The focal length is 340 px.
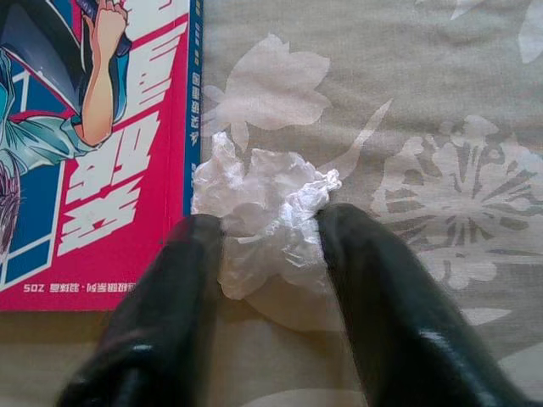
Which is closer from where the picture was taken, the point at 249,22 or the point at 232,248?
the point at 232,248

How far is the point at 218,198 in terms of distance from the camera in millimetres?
108

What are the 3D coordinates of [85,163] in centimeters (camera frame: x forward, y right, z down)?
(11.9, -6.5, -1.3)

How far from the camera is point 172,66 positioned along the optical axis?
0.121 m

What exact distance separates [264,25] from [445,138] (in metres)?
0.078

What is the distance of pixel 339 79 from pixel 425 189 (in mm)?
49

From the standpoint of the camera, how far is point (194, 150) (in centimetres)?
11.7

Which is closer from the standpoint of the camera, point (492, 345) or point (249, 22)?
point (492, 345)

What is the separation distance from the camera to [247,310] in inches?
4.46

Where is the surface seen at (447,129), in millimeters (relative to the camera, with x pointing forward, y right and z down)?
(112, 60, -24)

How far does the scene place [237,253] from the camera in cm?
10.3

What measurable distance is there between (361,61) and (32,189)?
126 millimetres

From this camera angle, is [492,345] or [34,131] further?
[34,131]

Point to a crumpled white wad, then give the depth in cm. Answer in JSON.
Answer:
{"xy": [267, 199], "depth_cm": 10.4}

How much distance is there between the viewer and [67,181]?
11.9cm

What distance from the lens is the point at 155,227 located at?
111mm

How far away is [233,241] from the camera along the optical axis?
10.3 cm
